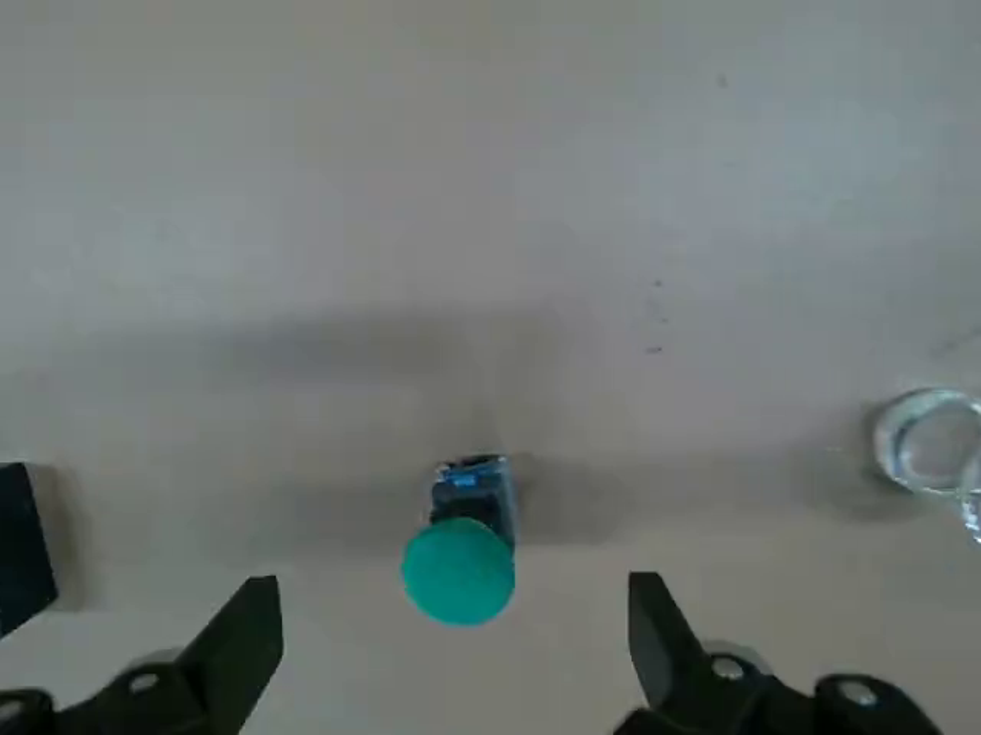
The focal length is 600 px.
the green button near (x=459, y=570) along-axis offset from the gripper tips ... 0.045 metres.
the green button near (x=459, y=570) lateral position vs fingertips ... Left by 0.003 metres.
